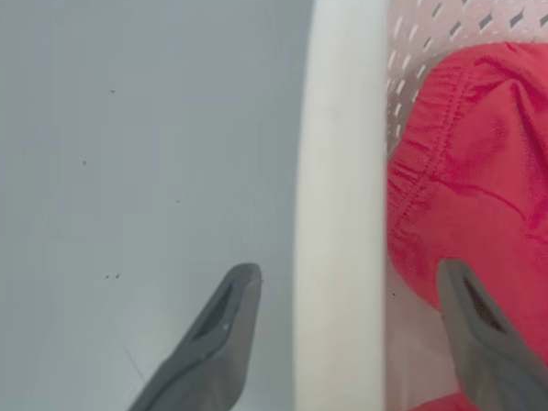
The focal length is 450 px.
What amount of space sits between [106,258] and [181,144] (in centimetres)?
6.2

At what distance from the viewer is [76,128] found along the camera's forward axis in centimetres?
23.1

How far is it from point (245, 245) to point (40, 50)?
142 mm

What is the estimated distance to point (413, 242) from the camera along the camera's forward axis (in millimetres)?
155

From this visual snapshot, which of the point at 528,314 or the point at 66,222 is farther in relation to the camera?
the point at 66,222

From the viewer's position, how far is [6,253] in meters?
0.22

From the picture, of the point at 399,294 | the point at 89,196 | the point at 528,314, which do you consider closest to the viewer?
the point at 528,314

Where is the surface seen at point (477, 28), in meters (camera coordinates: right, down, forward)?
(0.068, -0.060, 0.141)

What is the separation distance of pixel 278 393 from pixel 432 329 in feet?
0.24

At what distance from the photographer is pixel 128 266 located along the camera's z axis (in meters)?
0.22

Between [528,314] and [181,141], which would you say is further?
[181,141]

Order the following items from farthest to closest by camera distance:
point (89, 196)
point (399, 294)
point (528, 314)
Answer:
point (89, 196)
point (399, 294)
point (528, 314)

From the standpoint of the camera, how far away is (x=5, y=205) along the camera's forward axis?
22.8 cm

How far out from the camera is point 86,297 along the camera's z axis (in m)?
0.21

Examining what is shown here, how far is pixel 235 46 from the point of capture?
0.23m

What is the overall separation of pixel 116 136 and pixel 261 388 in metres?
0.14

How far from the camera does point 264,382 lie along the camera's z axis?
199 mm

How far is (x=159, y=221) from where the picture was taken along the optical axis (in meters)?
0.22

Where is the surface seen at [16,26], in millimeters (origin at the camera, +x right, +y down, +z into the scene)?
(-128, -90, 244)

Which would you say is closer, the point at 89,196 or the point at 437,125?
the point at 437,125

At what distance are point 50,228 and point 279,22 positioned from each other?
0.485 ft

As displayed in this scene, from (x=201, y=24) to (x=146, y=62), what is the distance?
34mm

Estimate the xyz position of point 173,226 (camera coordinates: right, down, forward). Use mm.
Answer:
(-46, 10, 217)
